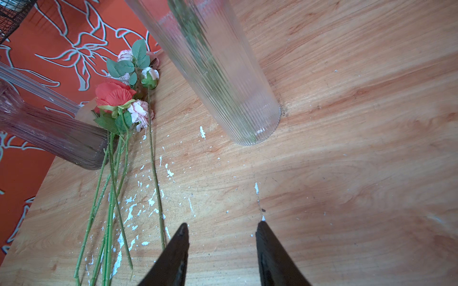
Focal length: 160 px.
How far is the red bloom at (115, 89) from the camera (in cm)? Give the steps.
Real size ~ 5.8 cm
Endpoints: (115, 79), (115, 106)
Size in pixels = 106 - 79 = 27 px
Distance from the camera = focal length * real size / size in pixels = 160 * 5.8 / 27 = 34.4 cm
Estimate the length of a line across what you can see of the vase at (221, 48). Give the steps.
Real size ~ 6.9 cm
Endpoints: (184, 77), (243, 32)
Size in pixels = sqrt((243 - 184)**2 + (77 - 32)**2) = 74 px
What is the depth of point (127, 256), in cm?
25.9
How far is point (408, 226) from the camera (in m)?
0.130
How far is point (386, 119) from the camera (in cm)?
16.7
